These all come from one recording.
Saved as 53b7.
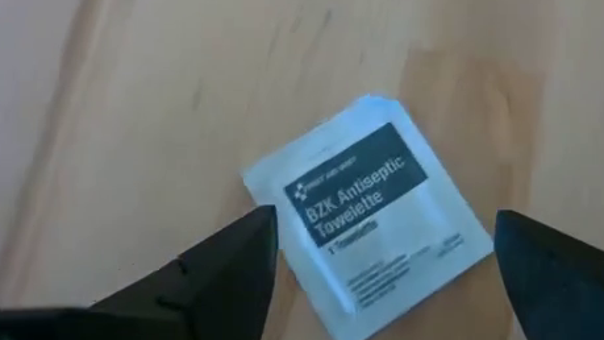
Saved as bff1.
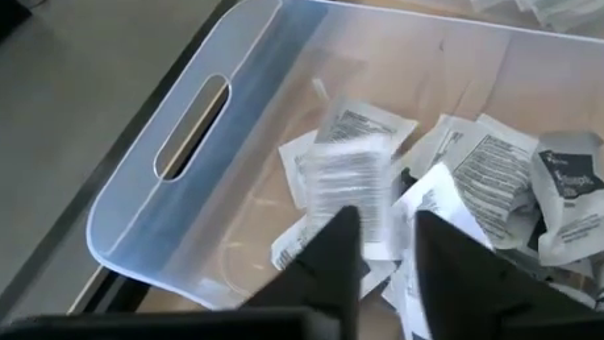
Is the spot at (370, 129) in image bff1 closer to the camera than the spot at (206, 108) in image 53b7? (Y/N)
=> N
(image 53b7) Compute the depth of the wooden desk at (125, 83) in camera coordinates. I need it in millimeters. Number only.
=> 134
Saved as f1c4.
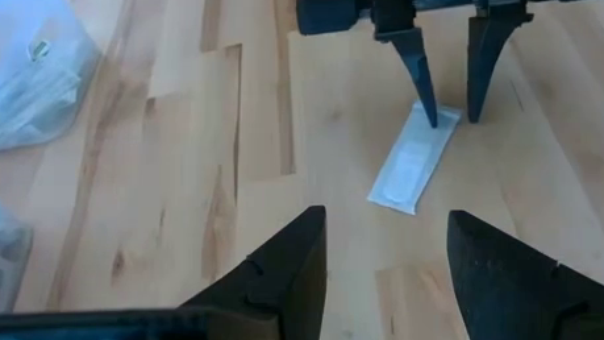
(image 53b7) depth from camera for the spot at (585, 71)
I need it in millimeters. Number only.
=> 122
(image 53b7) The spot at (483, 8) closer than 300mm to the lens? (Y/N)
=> Y
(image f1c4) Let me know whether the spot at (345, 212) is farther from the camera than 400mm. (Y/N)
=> N
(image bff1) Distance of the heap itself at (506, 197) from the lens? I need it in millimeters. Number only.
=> 161
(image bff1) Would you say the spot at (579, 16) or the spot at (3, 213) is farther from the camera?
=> spot at (3, 213)
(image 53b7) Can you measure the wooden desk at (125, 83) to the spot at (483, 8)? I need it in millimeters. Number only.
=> 114
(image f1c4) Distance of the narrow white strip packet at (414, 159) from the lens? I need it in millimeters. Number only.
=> 283
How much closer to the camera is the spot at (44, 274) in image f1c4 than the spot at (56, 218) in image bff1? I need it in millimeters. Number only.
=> 1172
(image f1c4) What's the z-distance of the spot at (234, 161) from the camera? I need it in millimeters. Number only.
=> 326
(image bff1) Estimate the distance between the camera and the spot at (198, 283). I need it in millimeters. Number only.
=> 236
